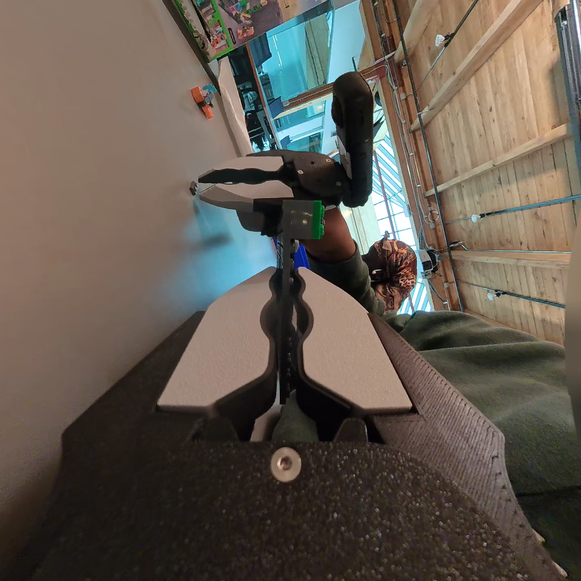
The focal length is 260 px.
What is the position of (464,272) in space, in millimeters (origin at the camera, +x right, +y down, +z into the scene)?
(3289, -328, 4813)

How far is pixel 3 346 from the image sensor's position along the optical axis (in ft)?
0.260

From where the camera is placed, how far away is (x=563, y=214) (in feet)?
8.811

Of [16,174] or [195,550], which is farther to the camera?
[16,174]

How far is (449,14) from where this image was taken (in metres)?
3.404

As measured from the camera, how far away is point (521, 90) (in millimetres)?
2755

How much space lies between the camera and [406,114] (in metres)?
4.821

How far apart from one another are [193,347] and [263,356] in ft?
0.073

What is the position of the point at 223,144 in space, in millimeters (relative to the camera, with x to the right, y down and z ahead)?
(-119, -263, 459)

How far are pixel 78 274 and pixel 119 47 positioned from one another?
206 millimetres

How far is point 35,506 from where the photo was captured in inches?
2.98

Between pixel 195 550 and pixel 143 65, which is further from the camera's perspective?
pixel 143 65

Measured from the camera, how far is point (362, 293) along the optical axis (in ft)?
1.284

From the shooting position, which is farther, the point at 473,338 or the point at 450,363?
the point at 473,338

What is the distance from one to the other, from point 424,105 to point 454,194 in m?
1.708

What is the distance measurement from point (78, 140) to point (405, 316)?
45.4 cm

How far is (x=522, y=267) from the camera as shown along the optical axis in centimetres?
345.5
